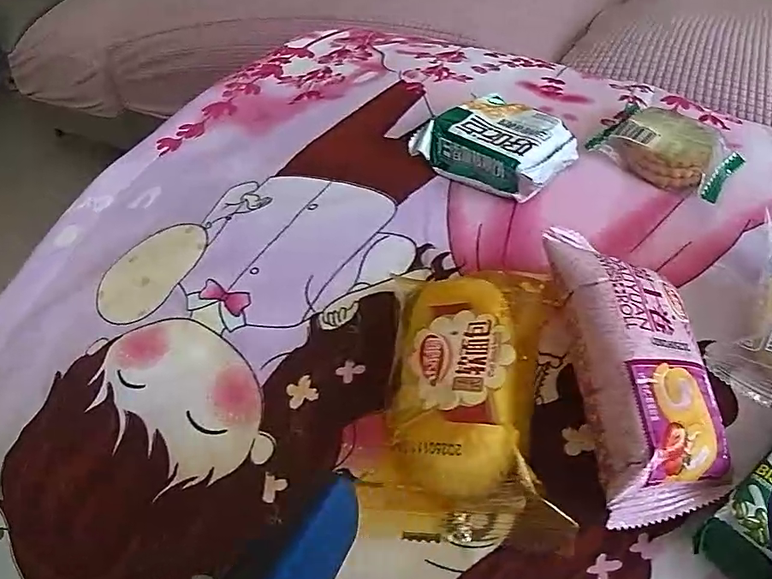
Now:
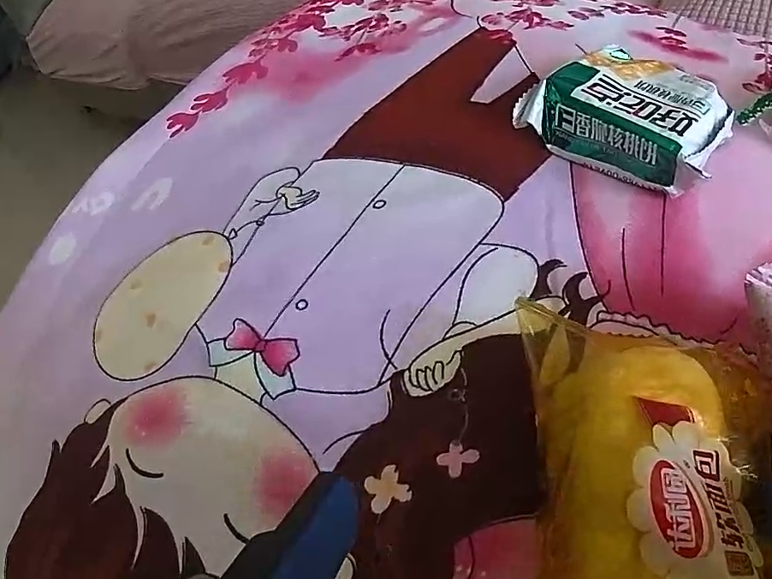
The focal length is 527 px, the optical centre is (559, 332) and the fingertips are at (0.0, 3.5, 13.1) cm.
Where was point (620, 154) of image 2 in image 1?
[481, 172]
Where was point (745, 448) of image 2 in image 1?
[536, 350]
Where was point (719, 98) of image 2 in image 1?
[563, 129]
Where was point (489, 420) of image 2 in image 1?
[373, 346]
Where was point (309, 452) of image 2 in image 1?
[251, 368]
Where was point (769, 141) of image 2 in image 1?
[611, 162]
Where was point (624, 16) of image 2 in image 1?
[517, 69]
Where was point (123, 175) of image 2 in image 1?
[120, 182]
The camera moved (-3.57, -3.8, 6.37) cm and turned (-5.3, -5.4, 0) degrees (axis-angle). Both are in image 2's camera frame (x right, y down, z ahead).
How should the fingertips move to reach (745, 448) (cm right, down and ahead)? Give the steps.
Same point in image 1: (536, 350)
Lens distortion: too large to triangulate
Depth by eye ≈ 11.1 cm
Right of the camera ≈ 4.2 cm
Down from the camera ≈ 2.6 cm
From the fingertips = (right, down, depth) - fingertips = (4.2, 2.6, 11.1) - (0.0, 3.5, 13.1) = (4.2, -0.9, -2.0) cm
Is that point where the fingertips would close? maybe
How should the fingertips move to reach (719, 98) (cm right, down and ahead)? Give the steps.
Same point in image 1: (563, 129)
Lens distortion: too large to triangulate
Depth by eye ≈ 18.0 cm
Right of the camera ≈ 6.1 cm
Down from the camera ≈ -8.9 cm
From the fingertips = (right, down, depth) - fingertips = (6.1, -8.9, 18.0) - (0.0, 3.5, 13.1) = (6.1, -12.4, 4.9) cm
Is that point where the fingertips would close? no
